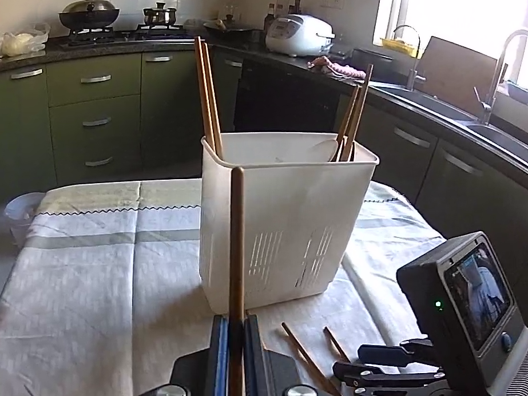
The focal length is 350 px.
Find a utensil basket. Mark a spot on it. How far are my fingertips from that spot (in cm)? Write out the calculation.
Where the fingertips would meet: pixel (232, 332), depth ~ 13.1 cm
Utensil basket: pixel (304, 200), depth ~ 27.0 cm
Ahead = object depth - fingertip depth = 27.0 - 13.1 = 13.9 cm
Right of the fingertips ~ 5.6 cm
Down from the fingertips ~ -6.6 cm
Total distance = sqrt(ahead**2 + right**2 + down**2) = sqrt(13.9**2 + 5.6**2 + (-6.6)**2) = 16.4 cm
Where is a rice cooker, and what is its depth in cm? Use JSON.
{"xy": [292, 34], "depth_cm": 139.1}
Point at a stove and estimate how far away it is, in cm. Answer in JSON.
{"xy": [94, 37], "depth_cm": 150.3}
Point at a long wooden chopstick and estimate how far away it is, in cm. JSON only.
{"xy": [237, 179], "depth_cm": 12.6}
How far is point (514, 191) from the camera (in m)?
0.681
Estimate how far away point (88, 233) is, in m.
0.407
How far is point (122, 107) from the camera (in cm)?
160.0
